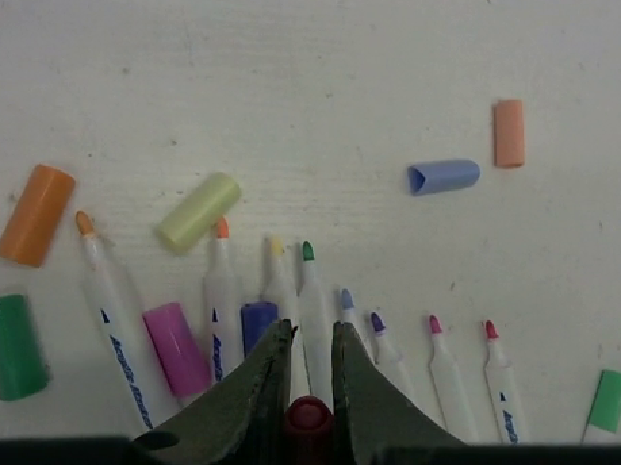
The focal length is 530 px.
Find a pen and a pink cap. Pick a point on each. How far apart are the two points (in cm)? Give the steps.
Pen: at (112, 295), depth ≈ 16.8 cm
Pink cap: at (187, 369), depth ≈ 17.7 cm
Difference across the image ≈ 3.3 cm
Depth difference = 17.7 - 16.8 = 0.9 cm
Total distance = √(difference across the image² + depth difference²) = √(3.3² + 0.9²) = 3.4 cm
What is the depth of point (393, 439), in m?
0.074
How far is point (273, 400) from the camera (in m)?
0.094
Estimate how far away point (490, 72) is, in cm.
24.8
